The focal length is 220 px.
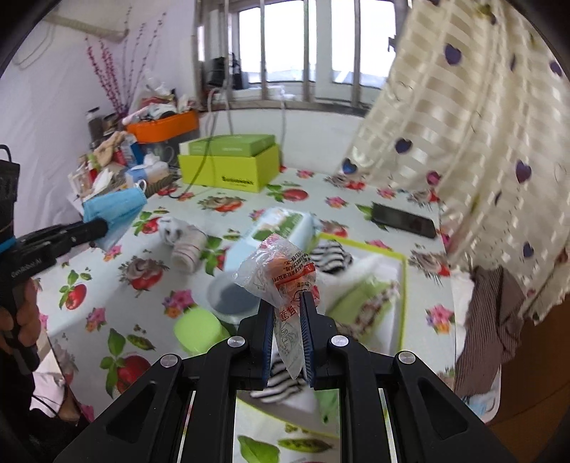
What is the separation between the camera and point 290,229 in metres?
0.318

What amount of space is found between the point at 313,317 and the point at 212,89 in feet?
2.744

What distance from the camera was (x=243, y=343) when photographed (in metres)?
0.074

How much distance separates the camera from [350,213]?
48.2cm

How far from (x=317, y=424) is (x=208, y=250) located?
0.326 m

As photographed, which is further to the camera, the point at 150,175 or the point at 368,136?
the point at 150,175

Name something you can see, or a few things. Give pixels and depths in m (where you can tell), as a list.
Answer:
- crinkly clear plastic packet [281,274]
- round grey lid [233,296]: 0.239 m

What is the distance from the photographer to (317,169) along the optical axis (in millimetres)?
639

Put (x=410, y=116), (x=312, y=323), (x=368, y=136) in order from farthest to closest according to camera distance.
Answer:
1. (x=368, y=136)
2. (x=410, y=116)
3. (x=312, y=323)

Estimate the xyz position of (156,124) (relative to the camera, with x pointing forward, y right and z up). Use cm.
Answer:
(55.7, -42.2, 38.9)

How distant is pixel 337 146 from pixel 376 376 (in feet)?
1.997

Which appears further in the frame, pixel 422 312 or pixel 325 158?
pixel 325 158

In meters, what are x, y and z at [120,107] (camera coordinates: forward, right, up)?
(0.649, -0.757, 0.624)

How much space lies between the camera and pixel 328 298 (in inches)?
9.83

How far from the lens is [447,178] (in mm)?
427

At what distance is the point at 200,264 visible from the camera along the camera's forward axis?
1.173 ft

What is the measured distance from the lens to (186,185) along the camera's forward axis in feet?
1.981

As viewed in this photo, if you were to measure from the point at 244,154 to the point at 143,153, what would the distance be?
1.700 ft
